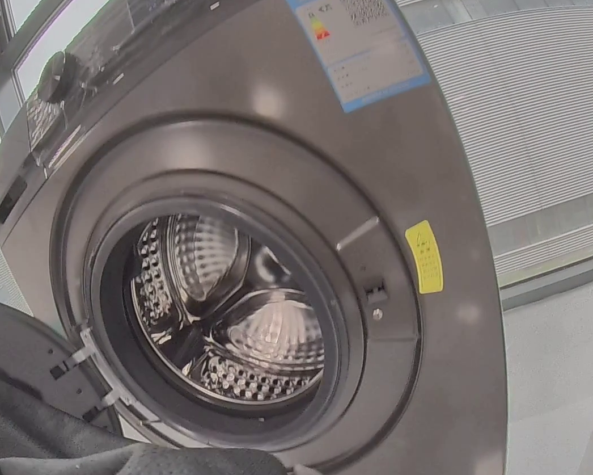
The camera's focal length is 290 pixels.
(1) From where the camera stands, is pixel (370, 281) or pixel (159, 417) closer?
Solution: Pixel (370, 281)
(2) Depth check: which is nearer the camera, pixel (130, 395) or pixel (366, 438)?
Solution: Pixel (366, 438)
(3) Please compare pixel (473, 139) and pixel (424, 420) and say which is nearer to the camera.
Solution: Pixel (424, 420)
